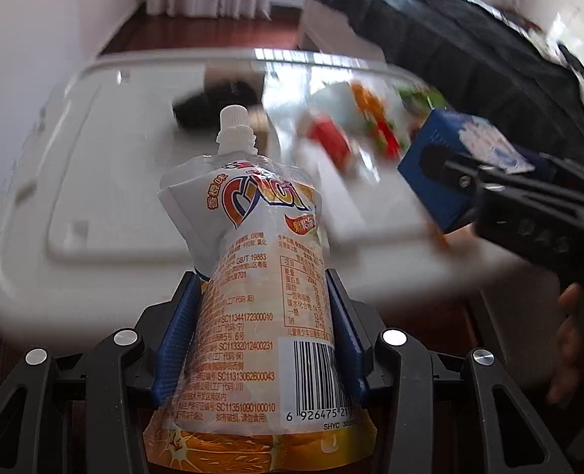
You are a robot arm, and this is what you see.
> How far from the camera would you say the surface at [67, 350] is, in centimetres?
17.2 cm.
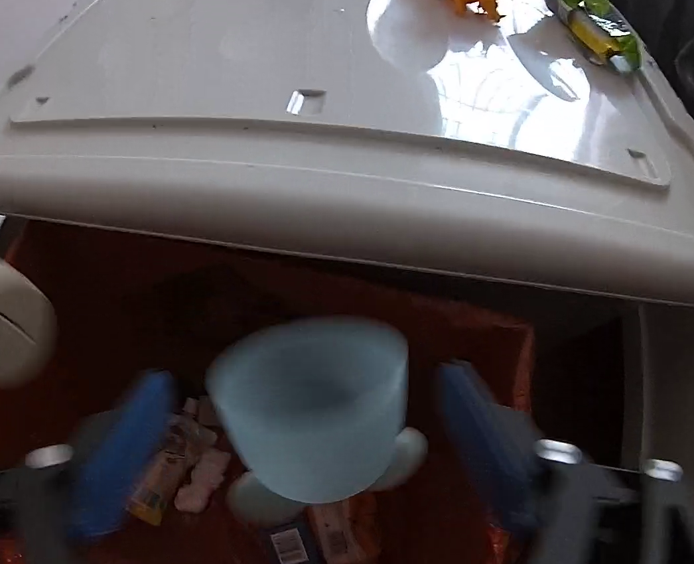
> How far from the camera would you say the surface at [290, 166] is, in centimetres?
20.2 cm.
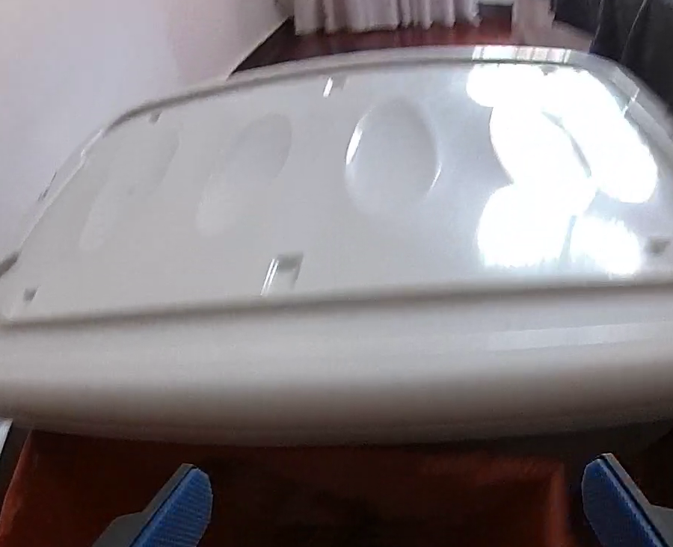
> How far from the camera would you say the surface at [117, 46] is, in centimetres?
86.1 cm.
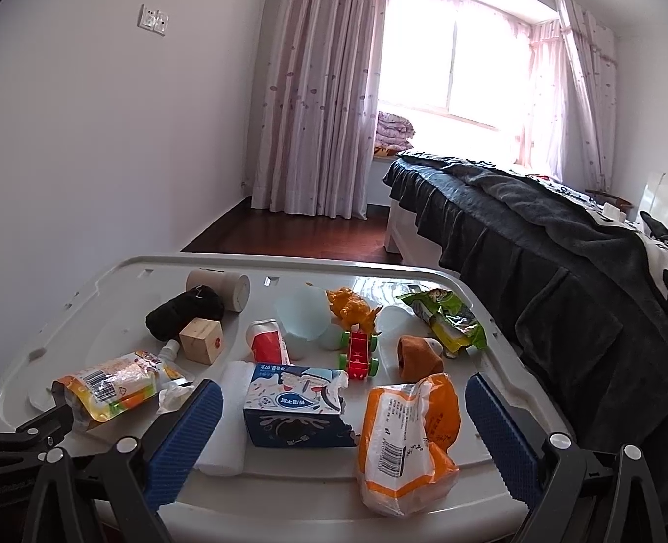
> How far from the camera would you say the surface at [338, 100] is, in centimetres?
178.6 cm.
